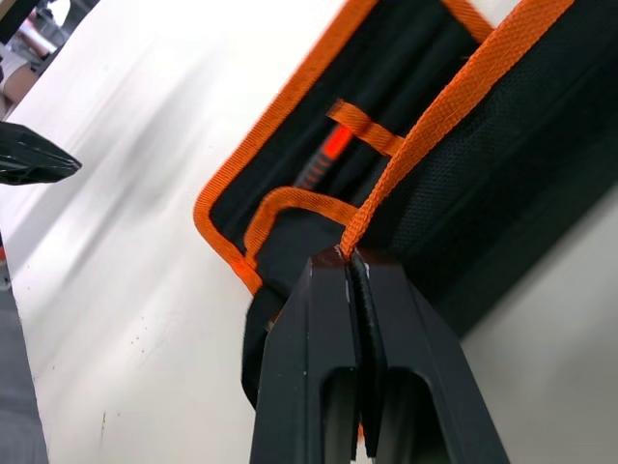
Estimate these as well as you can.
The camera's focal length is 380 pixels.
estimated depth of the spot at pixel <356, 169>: 6.7 in
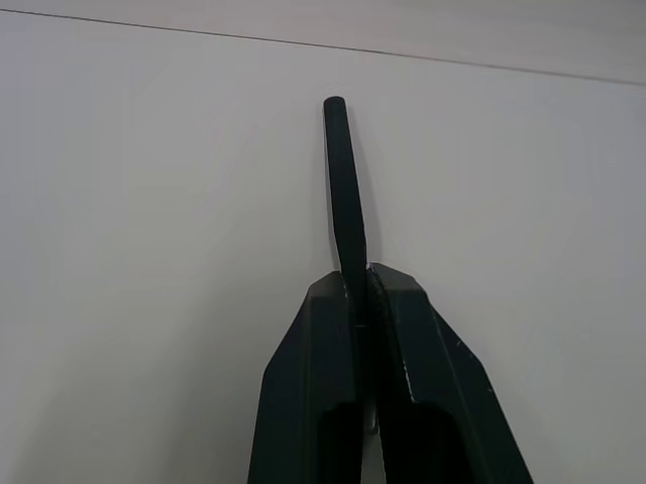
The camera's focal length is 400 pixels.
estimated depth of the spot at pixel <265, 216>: 4.5 in
